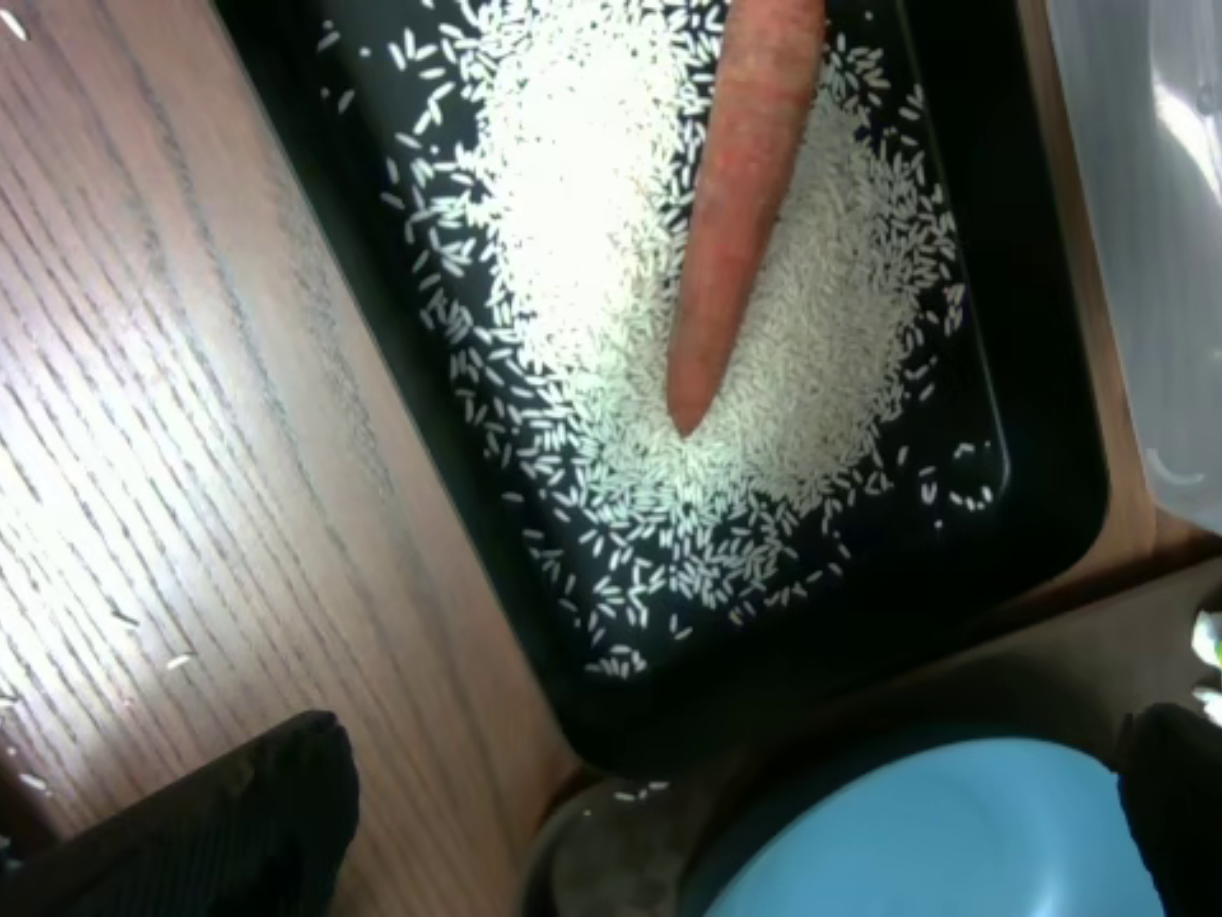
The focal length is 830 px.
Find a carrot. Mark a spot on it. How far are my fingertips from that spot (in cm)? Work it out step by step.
Where the fingertips would meet: at (724, 753), depth ≈ 9.5 cm
Carrot: at (767, 72), depth ≈ 21.5 cm
Forward = object depth - fingertip depth = 21.5 - 9.5 = 12.0 cm
Right of the fingertips ≈ 1.0 cm
Down from the fingertips ≈ -13.5 cm
Straight-line distance = √(forward² + right² + down²) = √(12.0² + 1.0² + (-13.5)²) = 18.1 cm
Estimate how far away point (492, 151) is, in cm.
22.4
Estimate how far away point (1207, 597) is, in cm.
34.8
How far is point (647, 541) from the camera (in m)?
0.27
